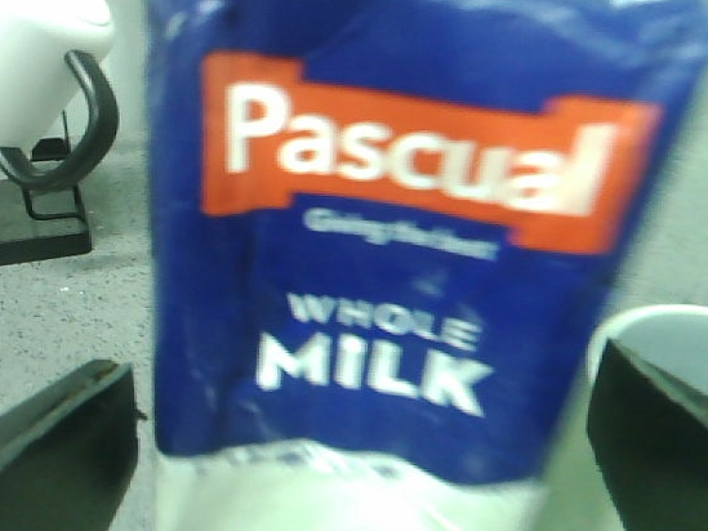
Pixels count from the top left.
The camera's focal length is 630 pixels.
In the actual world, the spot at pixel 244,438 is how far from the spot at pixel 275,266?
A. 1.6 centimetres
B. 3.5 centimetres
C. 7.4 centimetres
B
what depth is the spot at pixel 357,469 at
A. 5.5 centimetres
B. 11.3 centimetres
B
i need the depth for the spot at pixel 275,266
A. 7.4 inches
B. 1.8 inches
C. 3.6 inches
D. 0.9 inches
C
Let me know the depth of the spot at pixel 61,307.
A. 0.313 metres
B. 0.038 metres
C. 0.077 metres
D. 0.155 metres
A
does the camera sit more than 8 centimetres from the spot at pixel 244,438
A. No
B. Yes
B
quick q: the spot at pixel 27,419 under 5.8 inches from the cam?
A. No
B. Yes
B
